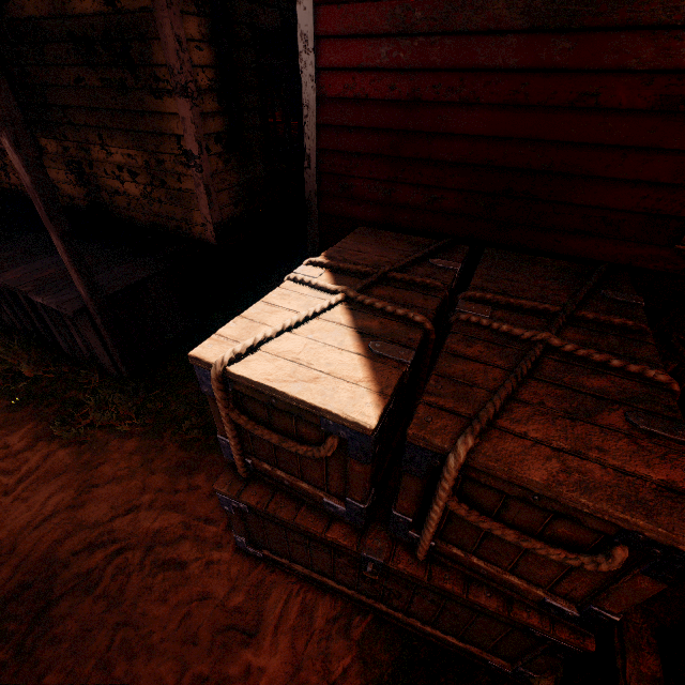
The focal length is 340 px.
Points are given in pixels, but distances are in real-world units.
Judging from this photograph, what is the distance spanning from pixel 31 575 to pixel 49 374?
243 cm

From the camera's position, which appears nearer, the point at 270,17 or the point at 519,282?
the point at 519,282

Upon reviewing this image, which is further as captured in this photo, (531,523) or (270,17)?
(270,17)

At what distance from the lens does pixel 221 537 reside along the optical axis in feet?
8.81

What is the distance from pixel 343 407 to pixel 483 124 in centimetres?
272

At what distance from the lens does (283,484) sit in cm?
202

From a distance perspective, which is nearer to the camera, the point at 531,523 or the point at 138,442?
the point at 531,523

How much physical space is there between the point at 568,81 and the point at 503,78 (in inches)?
17.5

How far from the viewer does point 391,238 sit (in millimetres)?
2881

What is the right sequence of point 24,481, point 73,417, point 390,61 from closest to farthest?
point 390,61 < point 24,481 < point 73,417

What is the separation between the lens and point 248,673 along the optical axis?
2.08 meters

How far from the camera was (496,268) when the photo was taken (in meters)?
2.45

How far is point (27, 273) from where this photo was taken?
3.96m

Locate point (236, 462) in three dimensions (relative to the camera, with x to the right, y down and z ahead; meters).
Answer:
(-0.62, 0.70, 1.99)

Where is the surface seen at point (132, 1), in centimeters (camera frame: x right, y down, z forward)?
(-210, -340, 341)

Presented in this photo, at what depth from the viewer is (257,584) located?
2.45 m

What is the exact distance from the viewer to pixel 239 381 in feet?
5.14

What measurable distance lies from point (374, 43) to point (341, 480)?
3353 millimetres

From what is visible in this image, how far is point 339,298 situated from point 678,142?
260 cm

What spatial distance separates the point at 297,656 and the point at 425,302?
2345 millimetres

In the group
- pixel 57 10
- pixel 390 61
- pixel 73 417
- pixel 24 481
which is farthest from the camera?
pixel 57 10

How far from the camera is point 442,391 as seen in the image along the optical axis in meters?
1.46

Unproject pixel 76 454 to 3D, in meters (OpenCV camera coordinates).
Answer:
(-2.52, 1.06, 3.25)
